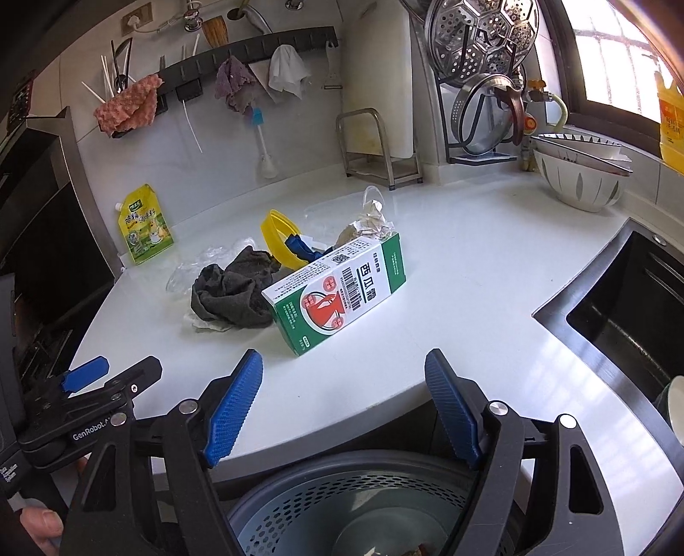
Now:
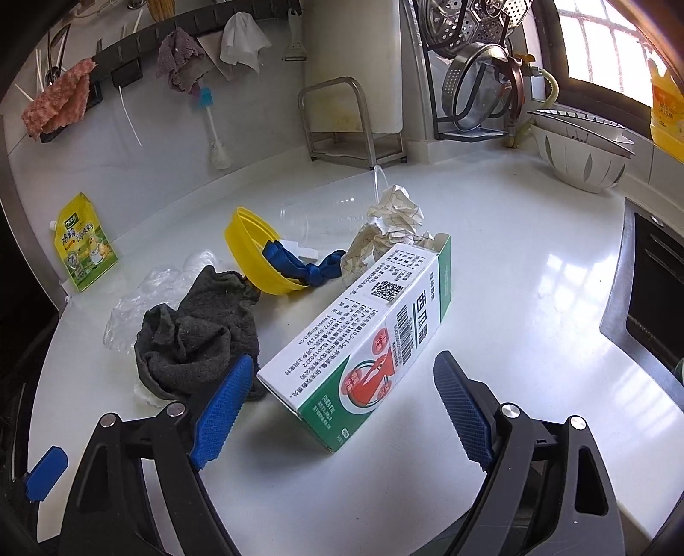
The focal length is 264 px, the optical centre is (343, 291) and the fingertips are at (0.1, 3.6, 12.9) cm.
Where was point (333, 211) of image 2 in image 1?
[344, 218]
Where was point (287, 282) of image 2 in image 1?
[300, 261]
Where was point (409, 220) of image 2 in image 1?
[376, 223]
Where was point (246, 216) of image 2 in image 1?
[276, 216]
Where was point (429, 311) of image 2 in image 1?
[376, 279]
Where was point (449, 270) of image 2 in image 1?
[399, 258]
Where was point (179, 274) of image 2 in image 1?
[228, 251]
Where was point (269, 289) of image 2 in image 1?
[287, 264]
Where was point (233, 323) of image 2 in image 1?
[258, 278]
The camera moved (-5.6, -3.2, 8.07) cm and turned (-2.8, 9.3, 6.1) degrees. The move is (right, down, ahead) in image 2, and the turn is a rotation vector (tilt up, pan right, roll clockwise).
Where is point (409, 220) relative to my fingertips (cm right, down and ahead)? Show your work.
Match in image 1: (376, 223)
Lens distortion: small
Corrected for the turn = (376, 223) rotated by (2.8, -9.3, -6.1) degrees = (325, 209)
Shift in x = 325 - 409 = -84 px
Pixels from centre = 325 - 343 = -18 px
Depth = (focal length × move right - pixels from centre × move ahead) / shift = (264 × (-5.6) - (-18) × 8.07) / (-84) = (-1478.4 - (-145.26)) / (-84) = -1333.14 / (-84) = 15.9 cm
Right of the camera ≈ 4.2 cm
Down from the camera ≈ -4.5 cm
Offset = (right, down, depth) - fingertips = (4.2, -4.5, 15.9) - (0.1, 3.6, 12.9) = (4.1, -8.1, 3.0) cm
Between the fingers? no
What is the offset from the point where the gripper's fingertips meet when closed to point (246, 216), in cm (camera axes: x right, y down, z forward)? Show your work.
Match in image 1: (276, 216)
Lens distortion: too large to triangulate
Depth by eye ≈ 17.5 cm
Right of the camera ≈ -7.0 cm
Down from the camera ≈ -5.4 cm
Offset = (right, down, depth) - fingertips = (-7.0, -5.4, 17.5) - (0.1, 3.6, 12.9) = (-7.1, -9.0, 4.6) cm
Between the fingers? no
